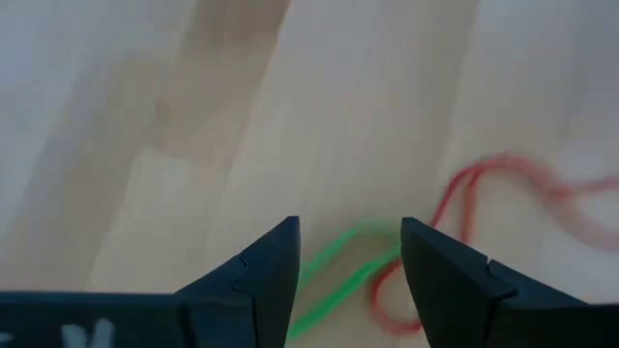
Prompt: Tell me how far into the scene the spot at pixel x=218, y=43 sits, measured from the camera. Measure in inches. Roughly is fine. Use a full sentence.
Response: Looking through the camera, the spot at pixel x=218, y=43 is about 6 in away.

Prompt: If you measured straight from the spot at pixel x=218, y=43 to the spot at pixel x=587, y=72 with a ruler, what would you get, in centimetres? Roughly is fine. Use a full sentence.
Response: The segment joining the spot at pixel x=218, y=43 and the spot at pixel x=587, y=72 has a length of 18 cm.

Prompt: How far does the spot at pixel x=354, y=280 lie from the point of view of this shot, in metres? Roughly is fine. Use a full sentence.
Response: Along the camera's viewing axis, the spot at pixel x=354, y=280 is 0.13 m out.

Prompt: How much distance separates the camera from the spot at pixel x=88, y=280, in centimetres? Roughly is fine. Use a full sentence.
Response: The spot at pixel x=88, y=280 appears at a camera distance of 14 cm.

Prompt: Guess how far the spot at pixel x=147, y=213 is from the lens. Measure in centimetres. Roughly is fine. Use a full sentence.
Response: The camera is separated from the spot at pixel x=147, y=213 by 15 cm.

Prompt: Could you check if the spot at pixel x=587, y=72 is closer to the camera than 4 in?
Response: No

